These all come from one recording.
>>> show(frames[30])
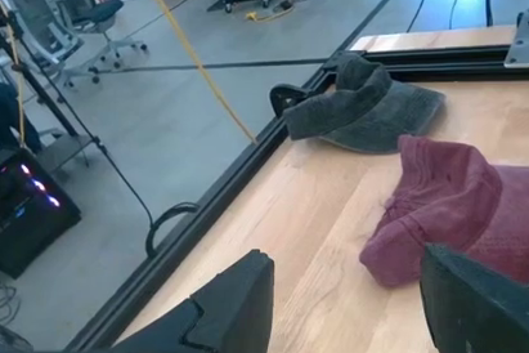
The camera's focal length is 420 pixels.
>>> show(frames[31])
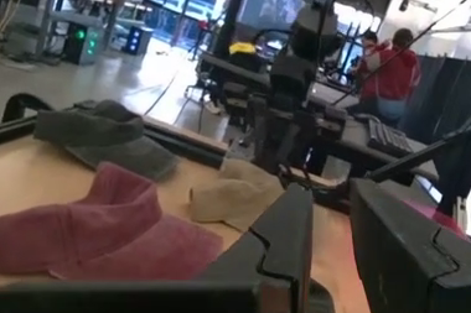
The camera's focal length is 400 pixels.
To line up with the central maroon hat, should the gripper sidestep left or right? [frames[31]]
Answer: left
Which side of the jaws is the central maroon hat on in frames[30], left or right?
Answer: right
